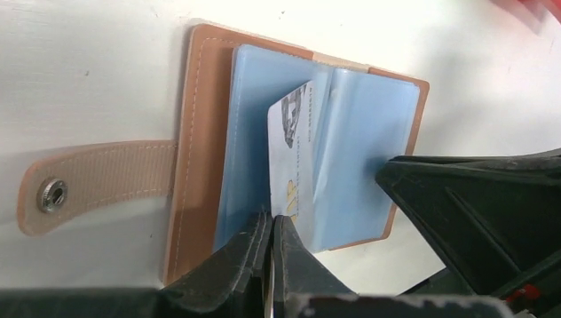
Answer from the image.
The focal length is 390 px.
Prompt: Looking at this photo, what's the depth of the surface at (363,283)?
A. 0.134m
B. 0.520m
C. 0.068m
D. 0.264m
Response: D

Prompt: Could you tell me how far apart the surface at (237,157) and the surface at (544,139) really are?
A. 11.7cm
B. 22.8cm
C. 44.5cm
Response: C

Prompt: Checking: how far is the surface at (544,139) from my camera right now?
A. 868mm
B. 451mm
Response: B

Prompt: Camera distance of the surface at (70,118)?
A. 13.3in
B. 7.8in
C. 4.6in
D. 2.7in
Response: C

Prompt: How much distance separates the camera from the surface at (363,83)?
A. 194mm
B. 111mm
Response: A

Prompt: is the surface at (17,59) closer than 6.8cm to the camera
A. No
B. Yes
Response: A

